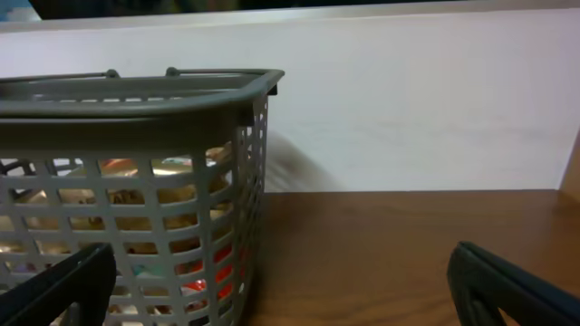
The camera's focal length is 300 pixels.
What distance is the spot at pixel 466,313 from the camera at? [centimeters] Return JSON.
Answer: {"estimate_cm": 8.6}
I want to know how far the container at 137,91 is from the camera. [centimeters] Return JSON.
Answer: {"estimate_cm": 45.1}
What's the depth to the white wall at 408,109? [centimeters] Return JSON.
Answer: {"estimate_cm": 59.6}
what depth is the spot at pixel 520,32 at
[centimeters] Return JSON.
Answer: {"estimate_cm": 53.7}
